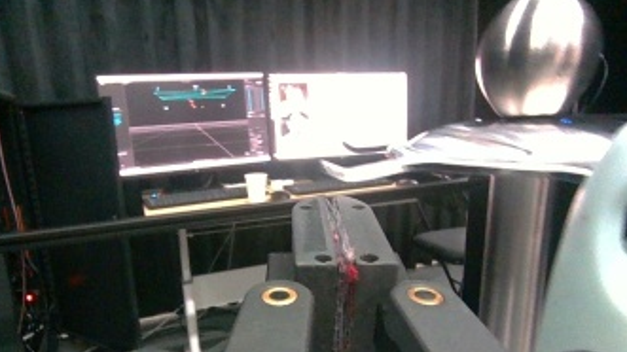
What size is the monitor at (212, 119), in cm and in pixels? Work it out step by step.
Real size: about 55.3 cm
Edge pixels: (115, 126), (266, 116)
Size in pixels = sqrt((266 - 115)^2 + (126 - 116)^2) = 151 px
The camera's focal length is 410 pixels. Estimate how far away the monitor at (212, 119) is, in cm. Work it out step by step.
Distance from the camera = focal length * real size / size in pixels = 410 * 55.3 / 151 = 150.2 cm
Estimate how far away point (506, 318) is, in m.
0.137
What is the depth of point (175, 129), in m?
1.497
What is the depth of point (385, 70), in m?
1.746
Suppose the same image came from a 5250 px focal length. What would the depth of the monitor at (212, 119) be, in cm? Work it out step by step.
Distance from the camera = focal length * real size / size in pixels = 5250 * 55.3 / 151 = 1922.7 cm
